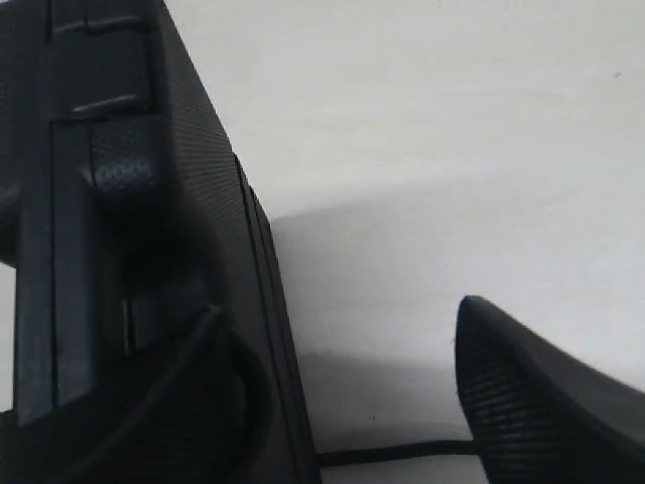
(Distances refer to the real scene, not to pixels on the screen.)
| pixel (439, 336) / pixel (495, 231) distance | 69 mm |
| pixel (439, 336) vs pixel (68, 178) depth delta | 181 mm |
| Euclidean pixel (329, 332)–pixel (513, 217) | 130 mm |
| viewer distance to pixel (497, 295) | 281 mm |
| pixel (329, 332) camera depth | 310 mm |
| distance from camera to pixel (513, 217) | 290 mm |
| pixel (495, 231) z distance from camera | 292 mm |
